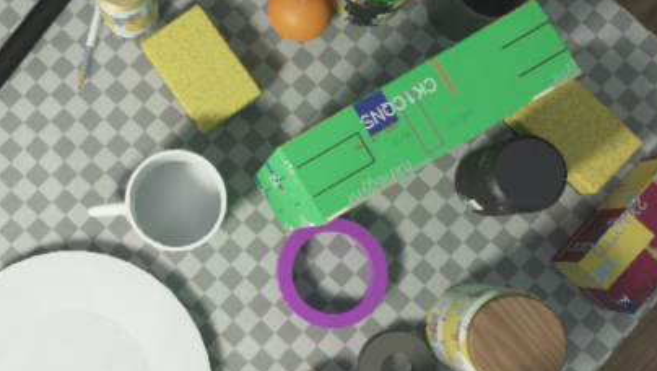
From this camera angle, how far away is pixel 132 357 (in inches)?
36.14

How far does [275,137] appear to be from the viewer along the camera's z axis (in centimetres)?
95.2

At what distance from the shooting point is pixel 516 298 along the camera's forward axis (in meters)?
0.82

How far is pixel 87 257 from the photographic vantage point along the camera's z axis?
90.4 centimetres

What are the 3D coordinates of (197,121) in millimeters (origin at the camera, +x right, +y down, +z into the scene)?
(-121, -59, 907)

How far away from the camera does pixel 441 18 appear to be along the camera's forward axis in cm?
94.5

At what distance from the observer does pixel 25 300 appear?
902 millimetres

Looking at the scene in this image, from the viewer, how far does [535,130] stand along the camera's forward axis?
94.6 cm

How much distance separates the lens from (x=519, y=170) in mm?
854

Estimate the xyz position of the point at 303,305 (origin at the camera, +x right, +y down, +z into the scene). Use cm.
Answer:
(-2.4, 11.0, 92.2)

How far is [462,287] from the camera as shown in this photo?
931 millimetres

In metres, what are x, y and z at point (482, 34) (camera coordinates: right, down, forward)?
(0.100, -0.099, 0.660)
